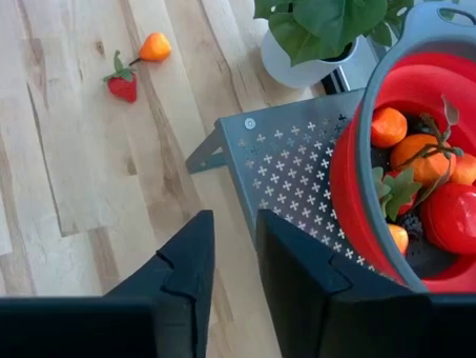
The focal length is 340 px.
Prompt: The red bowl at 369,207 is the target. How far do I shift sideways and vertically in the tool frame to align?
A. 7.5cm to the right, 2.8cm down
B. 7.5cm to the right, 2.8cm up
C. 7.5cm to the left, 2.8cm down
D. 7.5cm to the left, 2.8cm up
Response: A

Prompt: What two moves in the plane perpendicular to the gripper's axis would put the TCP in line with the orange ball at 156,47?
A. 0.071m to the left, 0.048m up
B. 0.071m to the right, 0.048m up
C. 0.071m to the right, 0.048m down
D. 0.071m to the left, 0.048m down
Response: A

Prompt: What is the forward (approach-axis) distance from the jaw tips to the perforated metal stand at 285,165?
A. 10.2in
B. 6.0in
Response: B

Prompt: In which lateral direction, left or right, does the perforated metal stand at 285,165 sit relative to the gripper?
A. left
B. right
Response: B

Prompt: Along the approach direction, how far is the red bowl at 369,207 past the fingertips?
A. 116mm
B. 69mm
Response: B

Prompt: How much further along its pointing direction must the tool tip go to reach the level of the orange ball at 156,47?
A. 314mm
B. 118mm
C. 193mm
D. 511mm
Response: A

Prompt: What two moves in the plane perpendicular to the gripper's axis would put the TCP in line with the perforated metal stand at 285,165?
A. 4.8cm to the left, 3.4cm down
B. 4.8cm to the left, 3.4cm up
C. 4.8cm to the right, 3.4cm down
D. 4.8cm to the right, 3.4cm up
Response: C

